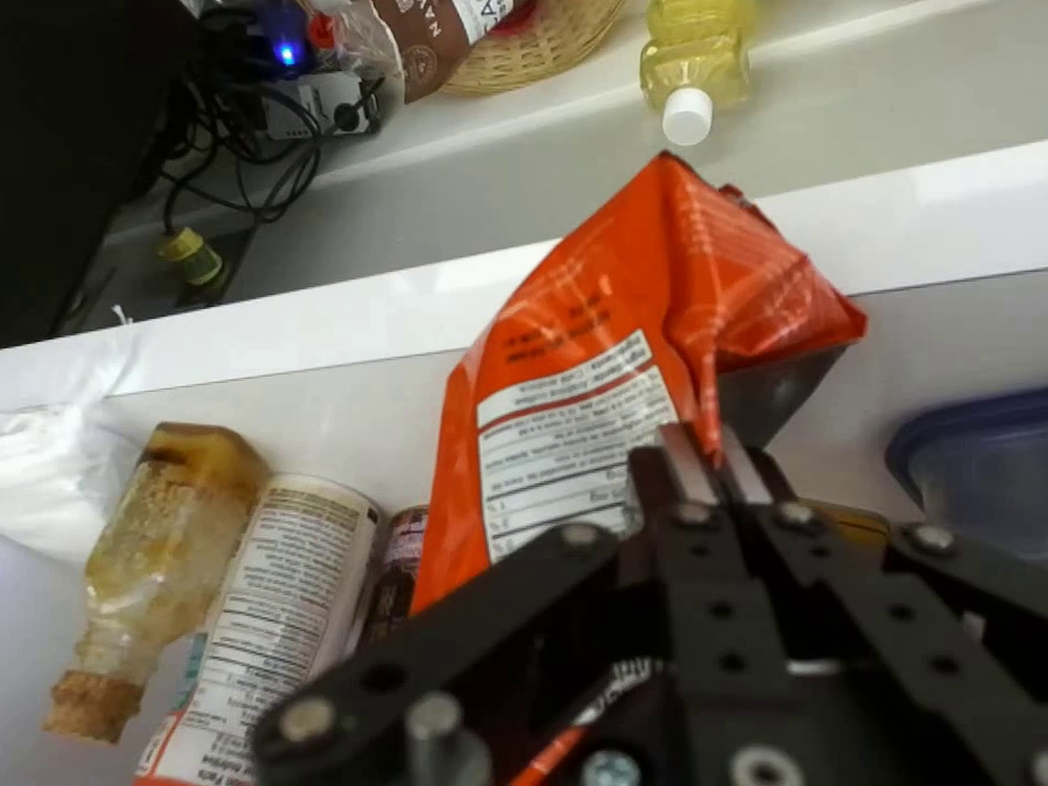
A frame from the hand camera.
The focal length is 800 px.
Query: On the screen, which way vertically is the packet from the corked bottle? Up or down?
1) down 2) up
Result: 2
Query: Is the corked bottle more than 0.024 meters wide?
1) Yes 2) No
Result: 1
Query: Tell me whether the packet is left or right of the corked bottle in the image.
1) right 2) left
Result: 1
